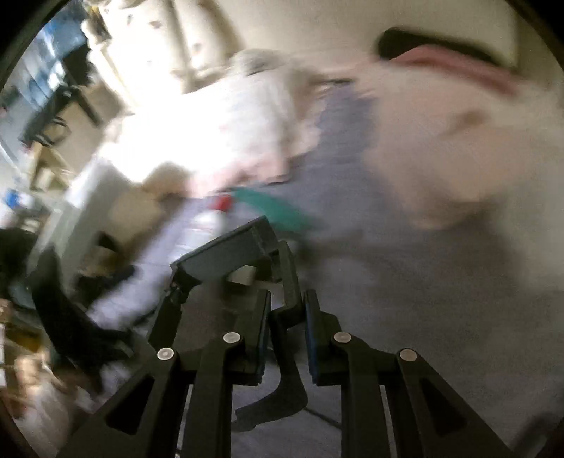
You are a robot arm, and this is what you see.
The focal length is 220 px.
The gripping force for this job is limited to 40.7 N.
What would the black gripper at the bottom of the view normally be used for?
It is used for grasping and holding objects.

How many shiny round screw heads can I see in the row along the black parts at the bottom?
Four screw heads

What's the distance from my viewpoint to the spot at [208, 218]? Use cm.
30.2

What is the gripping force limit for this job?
The gripping force is limited to 40.7 N.

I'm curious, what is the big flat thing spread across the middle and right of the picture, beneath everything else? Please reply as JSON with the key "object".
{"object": "grey cloth"}

